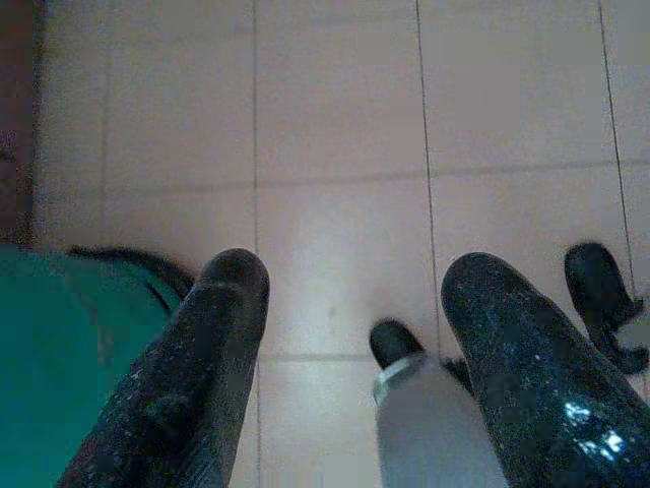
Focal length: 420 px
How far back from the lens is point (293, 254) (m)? About 0.679 metres.
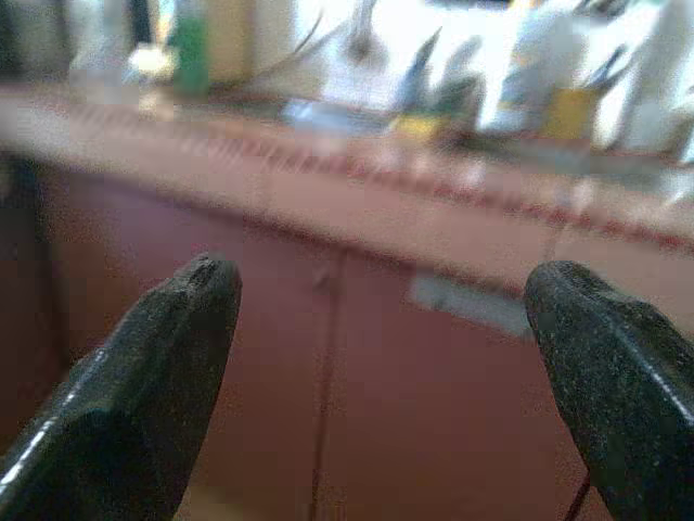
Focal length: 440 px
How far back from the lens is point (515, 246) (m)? About 0.362 metres.
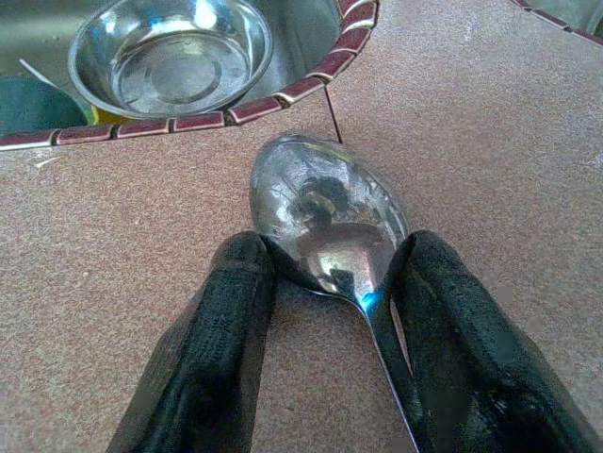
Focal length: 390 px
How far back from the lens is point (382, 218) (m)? About 0.099 metres.
